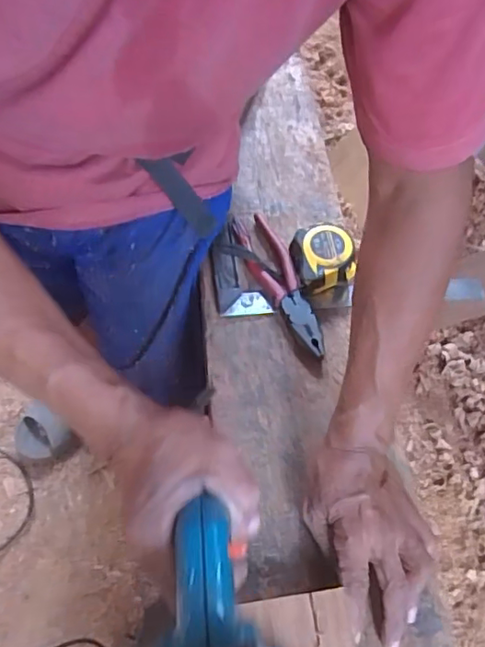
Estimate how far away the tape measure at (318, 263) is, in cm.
61.7
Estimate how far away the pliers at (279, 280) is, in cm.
61.0
